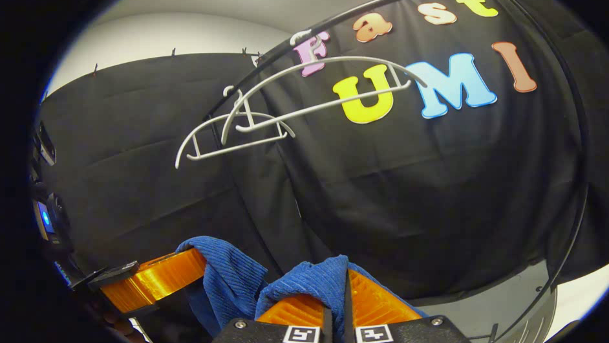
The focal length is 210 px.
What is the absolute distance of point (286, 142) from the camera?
121.8 cm

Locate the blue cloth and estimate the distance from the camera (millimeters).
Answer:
[311,282], 112 millimeters

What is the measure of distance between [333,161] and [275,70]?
0.832 meters

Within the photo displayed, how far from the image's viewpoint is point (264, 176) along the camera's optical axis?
1.128 metres

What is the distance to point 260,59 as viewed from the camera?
132.9 cm

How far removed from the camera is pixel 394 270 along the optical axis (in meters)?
0.881

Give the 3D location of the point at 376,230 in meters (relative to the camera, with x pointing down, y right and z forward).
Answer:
(0.319, 0.338, 0.907)

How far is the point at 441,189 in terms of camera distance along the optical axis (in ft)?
2.344

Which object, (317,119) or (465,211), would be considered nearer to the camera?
(465,211)

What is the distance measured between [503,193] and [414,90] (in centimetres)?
65.5

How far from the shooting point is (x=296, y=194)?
119.7 centimetres

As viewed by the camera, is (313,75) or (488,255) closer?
(488,255)

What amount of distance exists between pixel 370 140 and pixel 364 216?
411 mm

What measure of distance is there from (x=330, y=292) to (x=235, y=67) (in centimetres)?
155.2

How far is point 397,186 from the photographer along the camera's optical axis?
32.55 inches

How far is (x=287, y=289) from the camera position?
0.107m

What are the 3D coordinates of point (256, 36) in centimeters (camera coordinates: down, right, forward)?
(-193.1, -70.2, 205.9)
